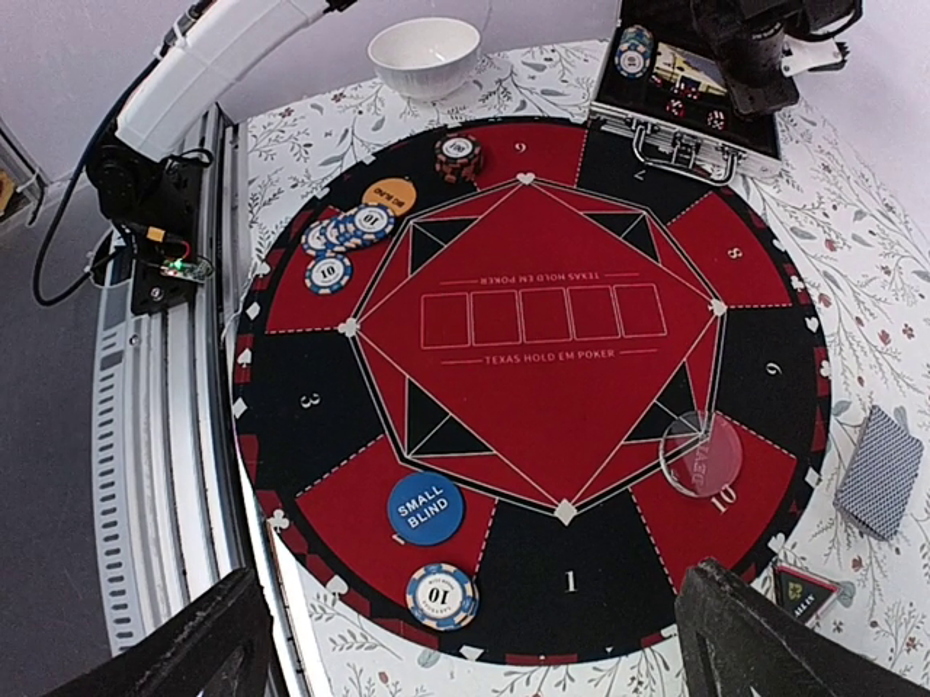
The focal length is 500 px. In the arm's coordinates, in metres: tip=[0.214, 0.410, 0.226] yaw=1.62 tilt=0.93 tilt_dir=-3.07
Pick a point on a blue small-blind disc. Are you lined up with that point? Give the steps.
Blue small-blind disc: pixel (425, 508)
Going straight down, the gripper lands at: (488, 591)
Gap right in the image ≈ -0.038 m
Gap up in the image ≈ 0.054 m
Image right, in the arm's axes = (cos(yaw), sin(yaw)) = (cos(1.62), sin(1.62)) = (-0.049, 0.999)
Image up, in the arm's axes = (-sin(yaw), cos(yaw)) = (-0.999, -0.049)
Move = gap right × image right + gap up × image up = -0.038 × (-0.049, 0.999) + 0.054 × (-0.999, -0.049) = (-0.052, -0.041) m
Goal = tip + move = (0.214, 0.410) + (-0.052, -0.041) = (0.162, 0.369) m
Length of the move = √((-0.052)² + (-0.041)²) = 0.066 m
Lined up (within 0.02 m)? 0.066 ≥ 0.02, so no
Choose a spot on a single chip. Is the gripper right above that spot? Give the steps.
Single chip: pixel (443, 596)
Going straight down, the gripper lands at: (488, 591)
Gap right in the image ≈ -0.026 m
Gap up in the image ≈ -0.002 m
Image right, in the arm's axes = (cos(yaw), sin(yaw)) = (cos(1.62), sin(1.62)) = (-0.049, 0.999)
Image up, in the arm's axes = (-sin(yaw), cos(yaw)) = (-0.999, -0.049)
Move = gap right × image right + gap up × image up = -0.026 × (-0.049, 0.999) + (-0.002) × (-0.999, -0.049) = (0.003, -0.026) m
Goal = tip + move = (0.214, 0.410) + (0.003, -0.026) = (0.217, 0.384) m
Length of the move = √(0.003² + (-0.026)²) = 0.026 m
Lined up (within 0.02 m)? 0.026 ≥ 0.02, so no
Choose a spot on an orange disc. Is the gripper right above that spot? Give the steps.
Orange disc: pixel (388, 196)
Going straight down, the gripper lands at: (488, 591)
Gap right in the image ≈ -0.075 m
Gap up in the image ≈ 0.320 m
Image right, in the arm's axes = (cos(yaw), sin(yaw)) = (cos(1.62), sin(1.62)) = (-0.049, 0.999)
Image up, in the arm's axes = (-sin(yaw), cos(yaw)) = (-0.999, -0.049)
Move = gap right × image right + gap up × image up = -0.075 × (-0.049, 0.999) + 0.320 × (-0.999, -0.049) = (-0.316, -0.091) m
Goal = tip + move = (0.214, 0.410) + (-0.316, -0.091) = (-0.102, 0.319) m
Length of the move = √((-0.316)² + (-0.091)²) = 0.329 m
Lined up (within 0.02 m)? 0.329 ≥ 0.02, so no
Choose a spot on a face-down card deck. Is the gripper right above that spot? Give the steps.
Face-down card deck: pixel (879, 471)
Going straight down, the gripper lands at: (488, 591)
Gap right in the image ≈ 0.295 m
Gap up in the image ≈ 0.042 m
Image right, in the arm's axes = (cos(yaw), sin(yaw)) = (cos(1.62), sin(1.62)) = (-0.049, 0.999)
Image up, in the arm's axes = (-sin(yaw), cos(yaw)) = (-0.999, -0.049)
Move = gap right × image right + gap up × image up = 0.295 × (-0.049, 0.999) + 0.042 × (-0.999, -0.049) = (-0.056, 0.293) m
Goal = tip + move = (0.214, 0.410) + (-0.056, 0.293) = (0.158, 0.703) m
Length of the move = √((-0.056)² + 0.293²) = 0.298 m
Lined up (within 0.02 m)? 0.298 ≥ 0.02, so no
